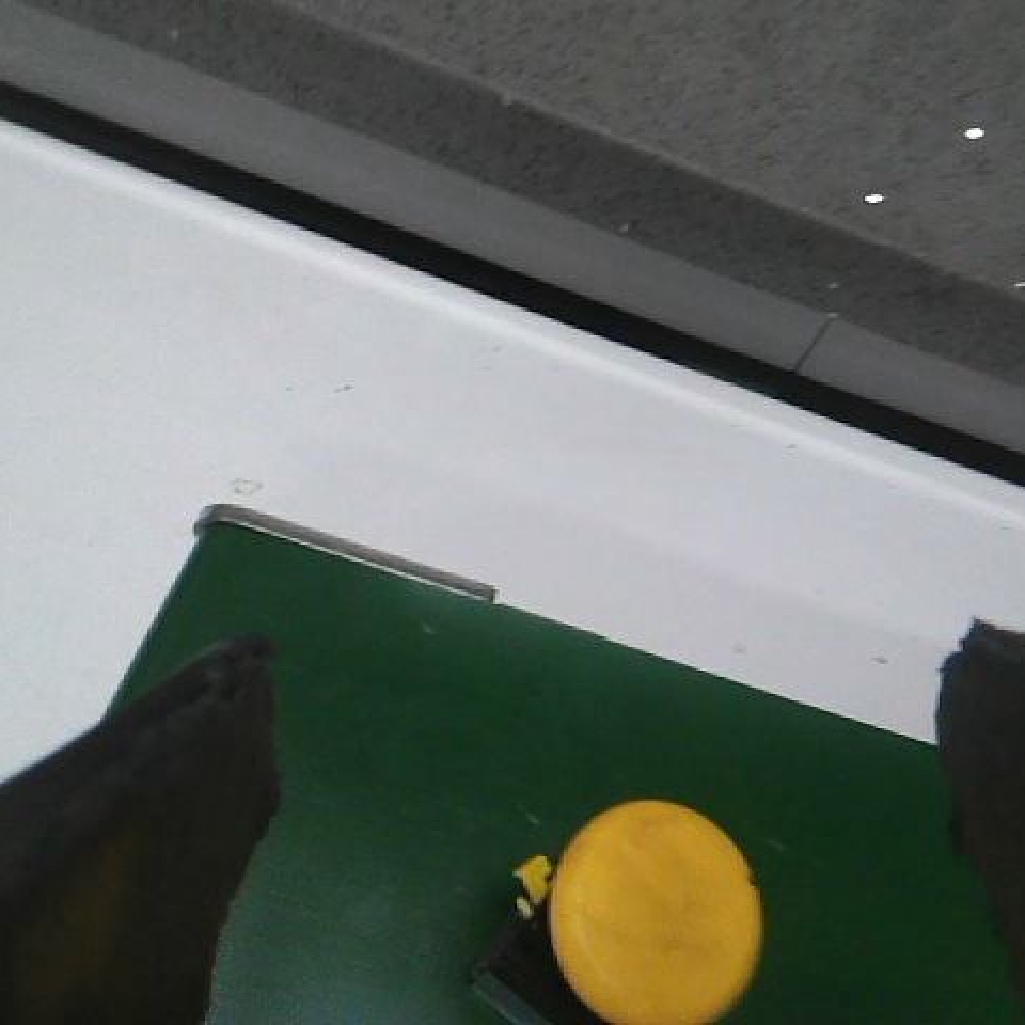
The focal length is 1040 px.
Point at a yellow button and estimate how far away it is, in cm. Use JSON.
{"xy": [656, 906], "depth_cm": 18.5}
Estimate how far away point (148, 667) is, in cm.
25.0
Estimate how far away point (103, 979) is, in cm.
7.5
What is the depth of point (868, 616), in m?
0.390
